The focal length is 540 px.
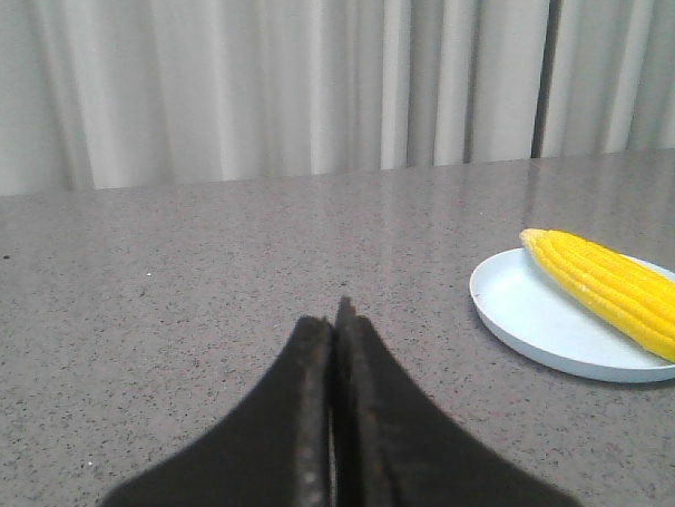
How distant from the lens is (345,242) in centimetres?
58.9

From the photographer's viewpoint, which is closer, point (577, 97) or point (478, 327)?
point (478, 327)

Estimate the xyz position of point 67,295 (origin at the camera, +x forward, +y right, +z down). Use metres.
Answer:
(0.497, -0.243, 0.038)

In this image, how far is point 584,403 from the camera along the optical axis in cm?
35.6

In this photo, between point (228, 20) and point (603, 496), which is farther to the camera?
point (228, 20)

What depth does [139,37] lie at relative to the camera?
0.71 metres

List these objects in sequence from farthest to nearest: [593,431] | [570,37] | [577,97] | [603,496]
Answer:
[577,97], [570,37], [593,431], [603,496]

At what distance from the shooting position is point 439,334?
42.8cm

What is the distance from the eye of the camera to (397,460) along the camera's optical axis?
0.07m

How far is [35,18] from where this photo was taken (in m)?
0.69

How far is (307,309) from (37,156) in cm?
51.4

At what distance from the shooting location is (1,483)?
30.9cm

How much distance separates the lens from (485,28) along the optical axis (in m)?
0.78

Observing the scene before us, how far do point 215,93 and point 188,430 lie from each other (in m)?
0.52

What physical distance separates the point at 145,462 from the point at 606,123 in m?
0.83

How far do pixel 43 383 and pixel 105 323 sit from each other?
3.00 inches

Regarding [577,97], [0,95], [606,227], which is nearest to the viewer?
[606,227]

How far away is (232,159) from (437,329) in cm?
46.2

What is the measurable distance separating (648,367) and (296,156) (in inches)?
22.36

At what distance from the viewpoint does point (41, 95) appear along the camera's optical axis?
0.73m

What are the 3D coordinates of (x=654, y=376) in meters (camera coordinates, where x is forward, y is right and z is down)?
(0.362, 0.206, 0.079)

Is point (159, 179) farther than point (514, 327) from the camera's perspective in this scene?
Yes

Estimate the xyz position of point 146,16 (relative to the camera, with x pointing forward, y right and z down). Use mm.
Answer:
(709, -250, -311)
